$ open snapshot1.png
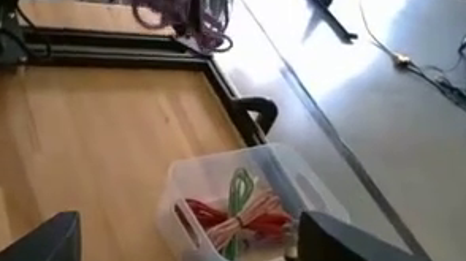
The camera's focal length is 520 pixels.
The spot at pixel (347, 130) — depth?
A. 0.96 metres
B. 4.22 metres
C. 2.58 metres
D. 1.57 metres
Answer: C
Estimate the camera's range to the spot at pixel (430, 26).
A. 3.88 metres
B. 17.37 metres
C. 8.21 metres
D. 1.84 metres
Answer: A
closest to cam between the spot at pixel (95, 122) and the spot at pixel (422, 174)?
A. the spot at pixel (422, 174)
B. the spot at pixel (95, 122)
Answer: B
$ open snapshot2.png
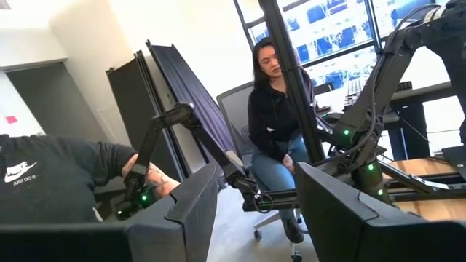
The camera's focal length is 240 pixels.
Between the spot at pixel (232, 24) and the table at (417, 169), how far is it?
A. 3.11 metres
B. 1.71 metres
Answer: A
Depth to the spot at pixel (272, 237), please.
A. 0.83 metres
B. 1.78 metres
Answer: B
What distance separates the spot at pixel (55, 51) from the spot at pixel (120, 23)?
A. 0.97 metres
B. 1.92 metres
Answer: A
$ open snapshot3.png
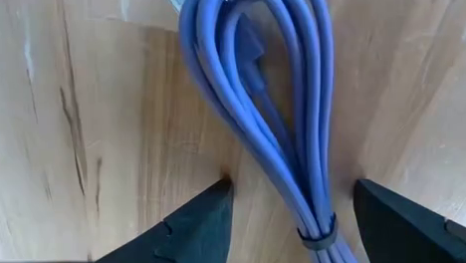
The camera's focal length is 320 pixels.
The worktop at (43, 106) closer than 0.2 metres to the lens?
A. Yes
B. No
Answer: A
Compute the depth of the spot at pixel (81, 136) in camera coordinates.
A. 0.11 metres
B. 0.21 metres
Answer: A
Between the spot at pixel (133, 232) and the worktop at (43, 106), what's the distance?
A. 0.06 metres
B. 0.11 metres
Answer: A
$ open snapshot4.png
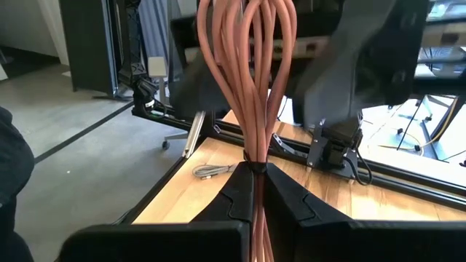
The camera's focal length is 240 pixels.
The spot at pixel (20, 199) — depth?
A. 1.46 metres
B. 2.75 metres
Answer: A
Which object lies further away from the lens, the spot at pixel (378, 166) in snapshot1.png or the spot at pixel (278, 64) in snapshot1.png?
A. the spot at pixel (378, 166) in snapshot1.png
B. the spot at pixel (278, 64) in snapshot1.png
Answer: B
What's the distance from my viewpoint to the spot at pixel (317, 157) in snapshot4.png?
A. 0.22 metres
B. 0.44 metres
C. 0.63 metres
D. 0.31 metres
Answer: C
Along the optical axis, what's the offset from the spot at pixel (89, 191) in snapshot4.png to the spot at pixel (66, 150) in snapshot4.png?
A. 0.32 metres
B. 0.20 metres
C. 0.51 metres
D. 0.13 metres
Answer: A
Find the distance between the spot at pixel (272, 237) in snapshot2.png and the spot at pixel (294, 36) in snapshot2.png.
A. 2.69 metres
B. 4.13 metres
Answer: A
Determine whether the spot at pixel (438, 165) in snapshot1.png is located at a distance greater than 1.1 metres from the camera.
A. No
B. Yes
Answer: B
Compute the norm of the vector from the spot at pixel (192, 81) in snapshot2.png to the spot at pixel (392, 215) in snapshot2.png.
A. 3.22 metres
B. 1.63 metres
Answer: A
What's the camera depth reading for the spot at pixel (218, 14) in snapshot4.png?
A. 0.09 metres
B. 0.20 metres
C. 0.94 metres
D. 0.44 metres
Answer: A
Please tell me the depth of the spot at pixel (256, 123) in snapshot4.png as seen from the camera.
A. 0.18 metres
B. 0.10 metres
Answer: B
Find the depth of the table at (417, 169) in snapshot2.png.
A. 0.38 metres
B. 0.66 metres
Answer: B
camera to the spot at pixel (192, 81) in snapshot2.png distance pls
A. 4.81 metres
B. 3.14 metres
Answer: B
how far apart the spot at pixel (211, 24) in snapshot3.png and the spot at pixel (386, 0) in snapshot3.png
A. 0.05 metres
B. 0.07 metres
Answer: A
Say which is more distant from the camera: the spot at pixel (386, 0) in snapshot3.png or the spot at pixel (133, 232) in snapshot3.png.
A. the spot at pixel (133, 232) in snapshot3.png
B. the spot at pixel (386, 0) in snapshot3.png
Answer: A
